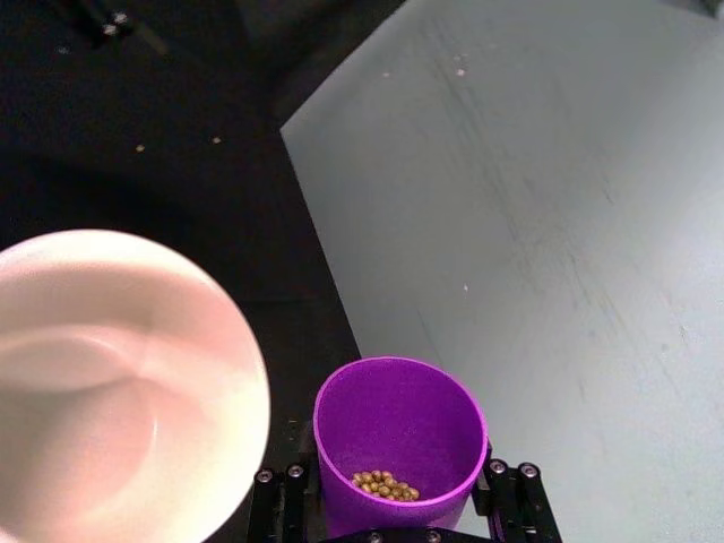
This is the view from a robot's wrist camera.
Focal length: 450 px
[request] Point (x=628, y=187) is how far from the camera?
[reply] 23.4 inches
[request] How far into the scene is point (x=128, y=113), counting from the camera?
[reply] 13.5 inches
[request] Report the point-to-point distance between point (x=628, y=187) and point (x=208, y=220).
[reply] 21.3 inches
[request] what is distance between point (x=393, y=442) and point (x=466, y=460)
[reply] 1.2 inches
